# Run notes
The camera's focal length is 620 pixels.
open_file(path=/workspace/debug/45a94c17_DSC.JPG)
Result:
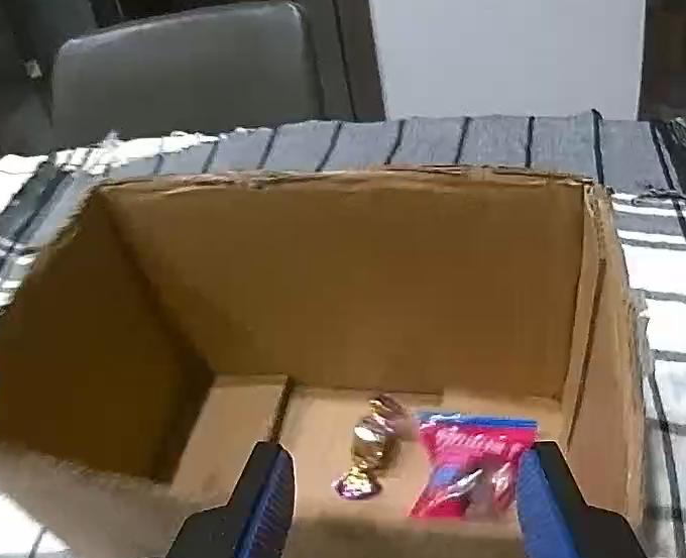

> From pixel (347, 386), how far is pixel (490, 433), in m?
0.099
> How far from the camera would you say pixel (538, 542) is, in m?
0.098
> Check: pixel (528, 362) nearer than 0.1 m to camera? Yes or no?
no
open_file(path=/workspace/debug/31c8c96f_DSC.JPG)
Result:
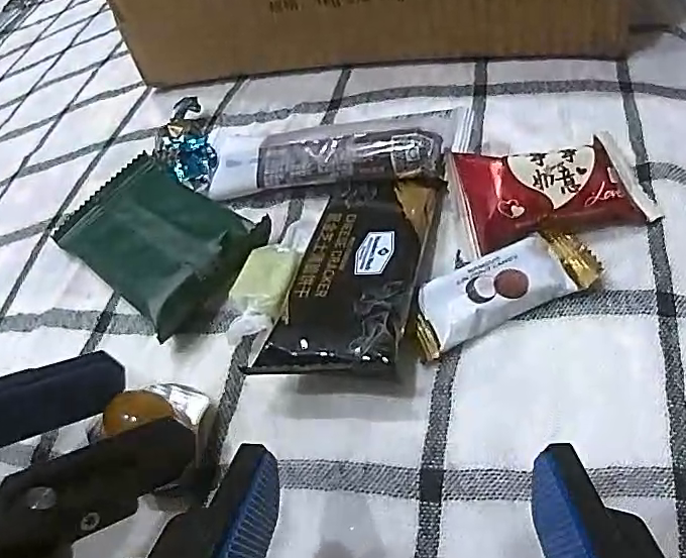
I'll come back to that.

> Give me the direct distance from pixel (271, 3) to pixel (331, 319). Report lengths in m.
0.158
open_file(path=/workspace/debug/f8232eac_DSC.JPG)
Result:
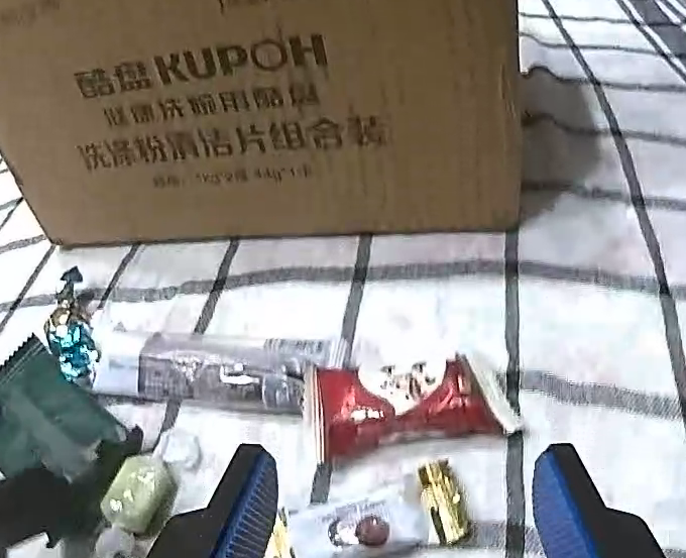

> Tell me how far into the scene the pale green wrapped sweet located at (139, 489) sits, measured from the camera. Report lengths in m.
0.190
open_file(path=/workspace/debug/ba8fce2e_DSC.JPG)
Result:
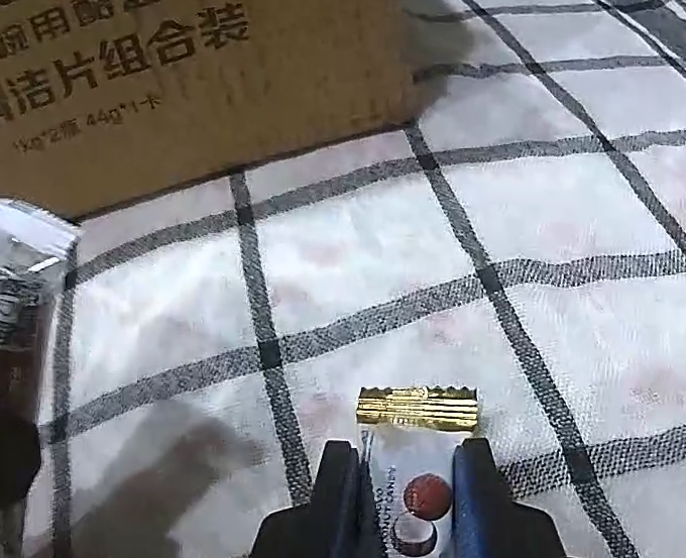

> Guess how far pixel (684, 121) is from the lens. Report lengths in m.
0.193
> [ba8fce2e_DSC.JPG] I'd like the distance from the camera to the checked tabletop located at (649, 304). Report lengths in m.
0.148
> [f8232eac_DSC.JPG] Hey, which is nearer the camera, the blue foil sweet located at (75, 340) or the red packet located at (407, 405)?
red packet
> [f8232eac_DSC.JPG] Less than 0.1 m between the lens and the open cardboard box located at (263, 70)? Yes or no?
no
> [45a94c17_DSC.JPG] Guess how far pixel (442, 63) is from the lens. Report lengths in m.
1.331
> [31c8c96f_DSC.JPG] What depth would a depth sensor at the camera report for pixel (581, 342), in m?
0.160
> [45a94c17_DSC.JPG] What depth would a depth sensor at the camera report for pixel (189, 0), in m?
3.248
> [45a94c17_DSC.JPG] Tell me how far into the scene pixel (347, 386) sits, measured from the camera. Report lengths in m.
0.351
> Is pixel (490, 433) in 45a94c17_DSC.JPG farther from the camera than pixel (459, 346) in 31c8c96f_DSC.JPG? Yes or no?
yes
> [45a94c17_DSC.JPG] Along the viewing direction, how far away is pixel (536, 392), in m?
0.316
